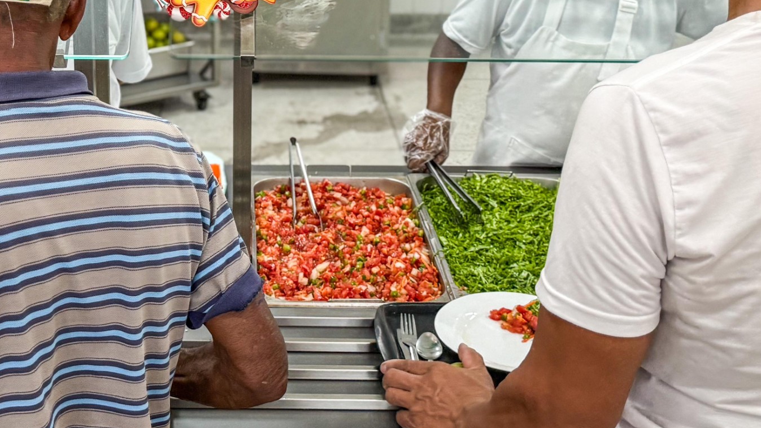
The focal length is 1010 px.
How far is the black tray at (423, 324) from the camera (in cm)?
185.7
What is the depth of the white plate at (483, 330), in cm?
181.4
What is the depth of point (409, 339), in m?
1.816
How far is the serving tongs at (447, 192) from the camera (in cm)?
236.5
